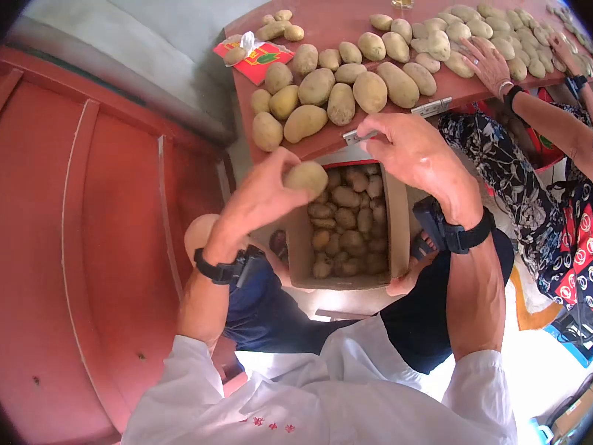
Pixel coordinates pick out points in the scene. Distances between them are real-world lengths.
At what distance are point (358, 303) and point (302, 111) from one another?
2.065ft

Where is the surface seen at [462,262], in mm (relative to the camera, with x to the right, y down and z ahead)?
(186, 43, 201)

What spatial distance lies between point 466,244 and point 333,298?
63.5cm

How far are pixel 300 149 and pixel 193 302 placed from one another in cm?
34.4

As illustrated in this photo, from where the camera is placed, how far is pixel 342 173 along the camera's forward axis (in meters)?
0.74

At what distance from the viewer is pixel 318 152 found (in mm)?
450

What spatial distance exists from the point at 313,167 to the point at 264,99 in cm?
23.6

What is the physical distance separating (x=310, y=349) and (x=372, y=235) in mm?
389

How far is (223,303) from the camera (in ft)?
1.10

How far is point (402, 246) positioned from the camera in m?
0.54

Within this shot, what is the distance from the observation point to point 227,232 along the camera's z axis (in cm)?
27.8

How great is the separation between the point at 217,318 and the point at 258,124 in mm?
369

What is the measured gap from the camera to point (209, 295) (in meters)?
0.30

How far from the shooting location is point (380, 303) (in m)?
0.69

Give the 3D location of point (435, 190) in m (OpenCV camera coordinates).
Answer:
(0.135, -0.031, 0.190)

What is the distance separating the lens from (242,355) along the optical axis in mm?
422

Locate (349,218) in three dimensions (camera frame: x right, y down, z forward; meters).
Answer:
(0.171, -0.014, 0.728)

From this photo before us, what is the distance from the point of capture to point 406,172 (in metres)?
0.21
